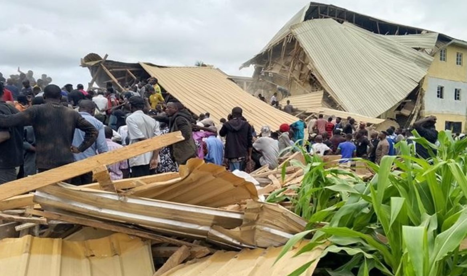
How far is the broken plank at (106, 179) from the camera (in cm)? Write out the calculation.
Edge pixels: (100, 166), (111, 191)
True span ~ 15.1 cm
Span in the image = sqrt((111 - 100)**2 + (191 - 166)**2) = 27 px
Focal length ~ 370 px
Distance from the camera = focal length * true span / span in the image = 370 * 15.1 / 27 = 206.9 cm
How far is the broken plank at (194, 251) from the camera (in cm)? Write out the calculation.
Edge pixels: (152, 252), (210, 252)
True span ~ 35.5 cm
Span in the image = 210 - 152 = 58 px
Distance from the camera = focal length * true span / span in the image = 370 * 35.5 / 58 = 226.5 cm
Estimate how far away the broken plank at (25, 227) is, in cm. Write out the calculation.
Edge pixels: (15, 230), (36, 223)
True span ~ 13.6 cm
Span in the image = sqrt((36 - 15)**2 + (230 - 223)**2) = 22 px
Distance from the camera = focal length * true span / span in the image = 370 * 13.6 / 22 = 228.7 cm
